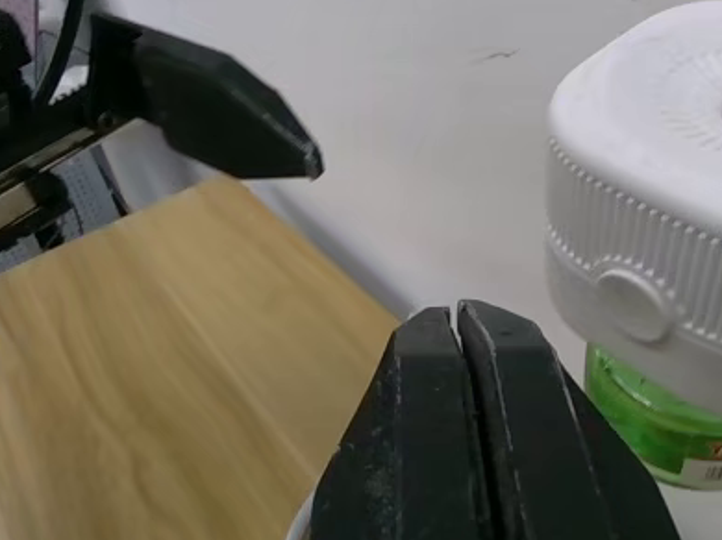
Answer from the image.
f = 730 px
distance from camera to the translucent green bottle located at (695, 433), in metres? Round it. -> It's about 0.13 metres away.
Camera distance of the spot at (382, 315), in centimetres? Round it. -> About 45 centimetres.
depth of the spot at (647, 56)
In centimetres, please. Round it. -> About 12 centimetres from the camera.
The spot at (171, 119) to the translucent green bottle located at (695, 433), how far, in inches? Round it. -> I'd say 5 inches.
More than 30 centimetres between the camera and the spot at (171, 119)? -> no
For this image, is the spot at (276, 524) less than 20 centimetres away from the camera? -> no
